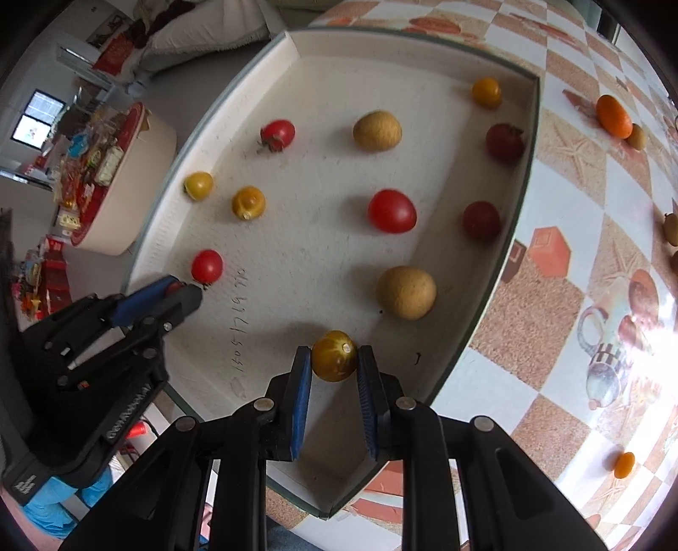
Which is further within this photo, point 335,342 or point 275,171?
point 275,171

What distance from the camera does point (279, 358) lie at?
14.3 cm

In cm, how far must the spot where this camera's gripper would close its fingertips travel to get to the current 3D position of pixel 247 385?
6.1

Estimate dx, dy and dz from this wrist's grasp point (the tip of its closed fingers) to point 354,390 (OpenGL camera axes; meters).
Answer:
(0.011, -0.016, 0.000)

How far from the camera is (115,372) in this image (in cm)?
8.2

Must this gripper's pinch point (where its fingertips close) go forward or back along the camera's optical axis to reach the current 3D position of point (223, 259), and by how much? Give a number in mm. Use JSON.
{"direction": "forward", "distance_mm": 32}

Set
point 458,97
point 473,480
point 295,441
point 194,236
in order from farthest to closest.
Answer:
point 194,236 > point 458,97 > point 295,441 > point 473,480

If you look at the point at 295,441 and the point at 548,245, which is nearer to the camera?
the point at 295,441

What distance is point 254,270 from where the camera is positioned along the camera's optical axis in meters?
0.15

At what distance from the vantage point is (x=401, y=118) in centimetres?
13.7

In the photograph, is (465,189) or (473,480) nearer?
(473,480)

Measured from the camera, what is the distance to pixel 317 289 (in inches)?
5.52

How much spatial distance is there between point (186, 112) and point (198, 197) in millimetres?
1552

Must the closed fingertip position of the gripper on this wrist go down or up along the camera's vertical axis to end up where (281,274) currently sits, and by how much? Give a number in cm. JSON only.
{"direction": "up", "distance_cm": 4.5}

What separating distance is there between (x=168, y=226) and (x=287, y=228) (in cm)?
10.6

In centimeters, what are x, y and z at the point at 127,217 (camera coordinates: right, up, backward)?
(-87.4, 30.8, -82.7)

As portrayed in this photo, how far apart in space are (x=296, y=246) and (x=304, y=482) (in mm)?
138

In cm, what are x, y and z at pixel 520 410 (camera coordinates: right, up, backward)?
(10.4, -6.7, -10.5)

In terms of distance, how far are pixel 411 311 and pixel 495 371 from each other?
6.3cm

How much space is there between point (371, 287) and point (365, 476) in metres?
0.09

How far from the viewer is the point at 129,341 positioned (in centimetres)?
9.8

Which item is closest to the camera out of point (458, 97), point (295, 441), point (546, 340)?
point (295, 441)

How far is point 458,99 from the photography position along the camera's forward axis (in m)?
0.13

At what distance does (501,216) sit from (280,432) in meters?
0.14

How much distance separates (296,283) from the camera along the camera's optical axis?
0.14 metres

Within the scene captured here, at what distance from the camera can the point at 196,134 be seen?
0.15 meters

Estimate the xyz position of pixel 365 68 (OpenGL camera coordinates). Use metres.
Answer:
(0.026, 0.175, -0.150)
